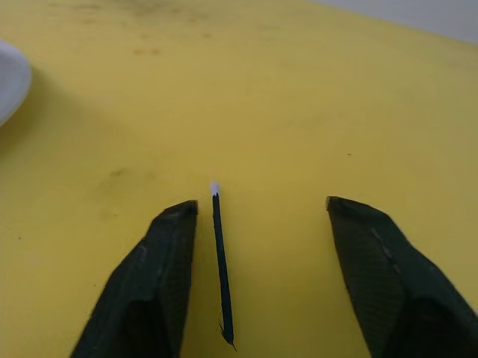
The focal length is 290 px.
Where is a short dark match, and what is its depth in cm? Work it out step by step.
Pixel: (220, 268)
Edge pixels: (212, 182), (228, 343)
Size in the image = sqrt((228 - 212)^2 + (343 - 182)^2) = 162 px
Physical size: about 5.6 cm
Distance from the camera = focal length * physical size / size in the image = 290 * 5.6 / 162 = 10.0 cm
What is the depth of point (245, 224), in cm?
10.5
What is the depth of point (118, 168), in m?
0.120
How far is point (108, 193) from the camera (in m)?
0.112
